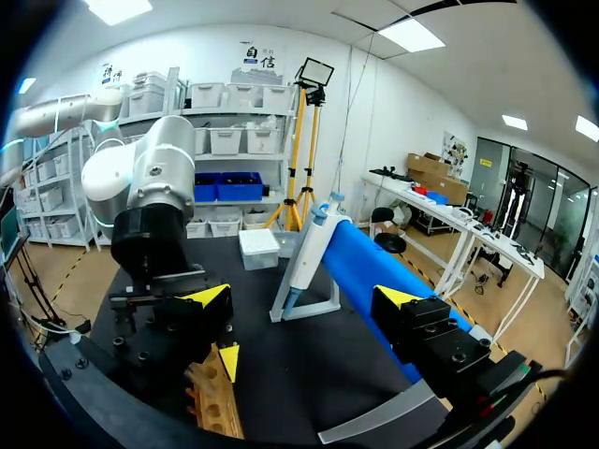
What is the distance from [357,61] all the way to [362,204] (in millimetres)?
2136

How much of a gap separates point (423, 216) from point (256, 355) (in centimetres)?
328.1

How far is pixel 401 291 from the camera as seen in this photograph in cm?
14.8

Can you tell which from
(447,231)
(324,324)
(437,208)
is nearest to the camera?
(324,324)

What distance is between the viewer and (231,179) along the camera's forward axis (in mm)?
2021

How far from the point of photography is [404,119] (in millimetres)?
2608

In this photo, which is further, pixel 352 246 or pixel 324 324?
pixel 324 324

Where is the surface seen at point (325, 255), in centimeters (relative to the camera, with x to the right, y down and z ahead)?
(2.9, 5.0, 26.3)

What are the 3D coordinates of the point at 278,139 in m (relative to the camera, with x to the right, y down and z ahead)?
(-0.285, -0.889, 2.098)

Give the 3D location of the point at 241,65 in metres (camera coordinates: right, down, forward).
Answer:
(-0.697, -1.725, 1.658)

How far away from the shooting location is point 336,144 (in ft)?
7.946

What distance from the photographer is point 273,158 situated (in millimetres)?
1699

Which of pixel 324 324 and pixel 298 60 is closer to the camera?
pixel 324 324

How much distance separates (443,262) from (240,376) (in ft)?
7.193

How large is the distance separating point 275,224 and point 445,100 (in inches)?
162.54

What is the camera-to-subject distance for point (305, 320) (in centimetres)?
39.7

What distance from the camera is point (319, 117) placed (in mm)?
2186

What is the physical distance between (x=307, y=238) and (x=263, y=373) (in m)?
0.262

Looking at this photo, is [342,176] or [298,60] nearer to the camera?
[298,60]

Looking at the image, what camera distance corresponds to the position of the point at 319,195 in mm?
2636

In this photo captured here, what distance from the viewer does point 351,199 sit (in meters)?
2.856

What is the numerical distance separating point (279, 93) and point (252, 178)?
0.952 metres

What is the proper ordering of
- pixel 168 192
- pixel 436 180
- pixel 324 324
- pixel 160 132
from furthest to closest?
pixel 436 180 → pixel 324 324 → pixel 160 132 → pixel 168 192
